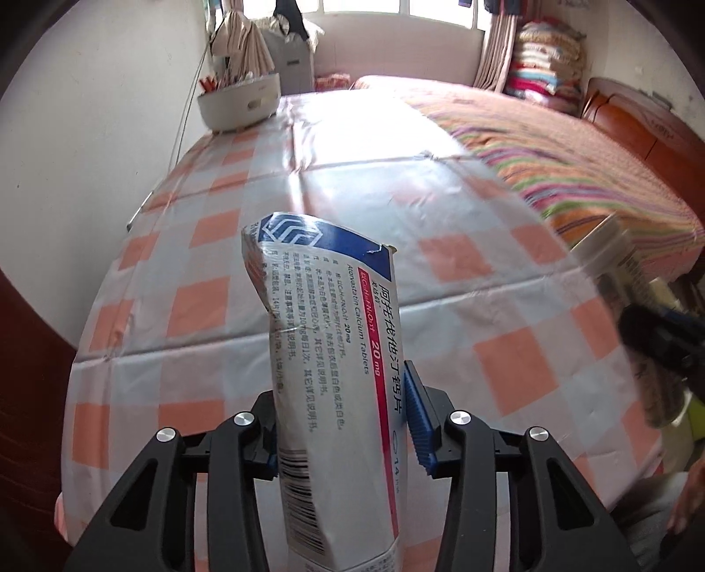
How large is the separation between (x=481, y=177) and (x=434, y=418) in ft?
1.192

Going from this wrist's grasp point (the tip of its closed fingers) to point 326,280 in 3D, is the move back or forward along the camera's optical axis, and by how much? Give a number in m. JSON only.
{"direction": "back", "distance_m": 0.036}

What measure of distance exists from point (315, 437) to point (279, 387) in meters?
0.018

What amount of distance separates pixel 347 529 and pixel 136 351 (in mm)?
212

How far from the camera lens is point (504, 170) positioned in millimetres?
368

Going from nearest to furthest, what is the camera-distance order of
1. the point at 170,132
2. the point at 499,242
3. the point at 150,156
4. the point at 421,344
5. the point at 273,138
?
the point at 421,344 < the point at 499,242 < the point at 273,138 < the point at 150,156 < the point at 170,132

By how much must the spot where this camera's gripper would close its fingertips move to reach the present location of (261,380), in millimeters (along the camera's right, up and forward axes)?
(-59, -18, 32)

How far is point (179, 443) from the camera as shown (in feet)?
0.200

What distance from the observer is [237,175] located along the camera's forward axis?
0.343m

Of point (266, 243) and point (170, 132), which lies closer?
point (266, 243)

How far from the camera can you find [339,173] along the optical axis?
1.071 feet

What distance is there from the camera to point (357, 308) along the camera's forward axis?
97 mm

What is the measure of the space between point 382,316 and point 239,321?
5.06 inches

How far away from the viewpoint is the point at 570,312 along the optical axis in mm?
184

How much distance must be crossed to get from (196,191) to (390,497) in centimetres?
41.4

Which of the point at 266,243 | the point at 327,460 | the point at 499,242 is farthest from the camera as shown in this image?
the point at 499,242

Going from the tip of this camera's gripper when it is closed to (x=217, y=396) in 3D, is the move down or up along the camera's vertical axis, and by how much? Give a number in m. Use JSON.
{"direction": "down", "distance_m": 0.029}

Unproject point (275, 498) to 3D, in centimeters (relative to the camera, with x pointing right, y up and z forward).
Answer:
(-4.3, -11.2, 11.7)

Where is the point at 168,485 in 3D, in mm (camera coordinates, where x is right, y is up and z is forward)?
(-46, -46, 43)

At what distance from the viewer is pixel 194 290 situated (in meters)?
0.210

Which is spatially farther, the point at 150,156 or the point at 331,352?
the point at 150,156

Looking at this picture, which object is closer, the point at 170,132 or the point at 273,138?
the point at 273,138

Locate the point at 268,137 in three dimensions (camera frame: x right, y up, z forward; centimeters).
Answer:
(-16.6, 32.0, 44.8)

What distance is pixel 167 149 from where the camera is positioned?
2.158 ft

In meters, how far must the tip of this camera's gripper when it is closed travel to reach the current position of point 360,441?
0.054

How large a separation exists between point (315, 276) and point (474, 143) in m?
0.527

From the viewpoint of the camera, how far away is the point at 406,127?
46.1 cm
